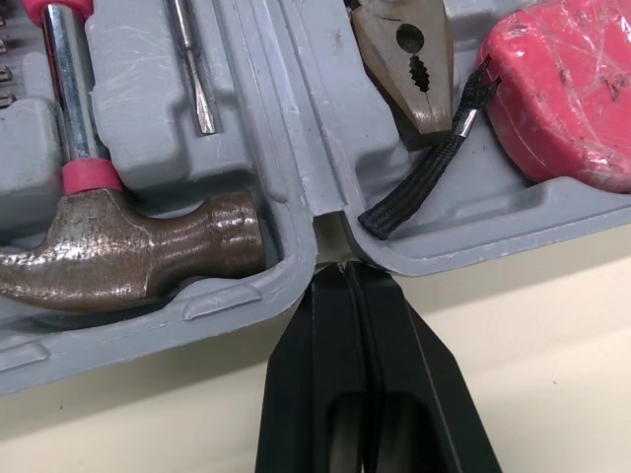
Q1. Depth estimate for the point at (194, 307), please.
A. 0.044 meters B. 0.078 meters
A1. B

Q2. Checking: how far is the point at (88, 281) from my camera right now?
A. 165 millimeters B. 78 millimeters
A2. B

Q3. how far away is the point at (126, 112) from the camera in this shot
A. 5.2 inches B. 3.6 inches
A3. B

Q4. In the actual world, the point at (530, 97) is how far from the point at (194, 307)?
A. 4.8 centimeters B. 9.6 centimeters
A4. B

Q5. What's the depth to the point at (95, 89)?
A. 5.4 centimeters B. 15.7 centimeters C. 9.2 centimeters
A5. C

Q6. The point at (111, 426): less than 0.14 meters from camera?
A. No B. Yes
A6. B

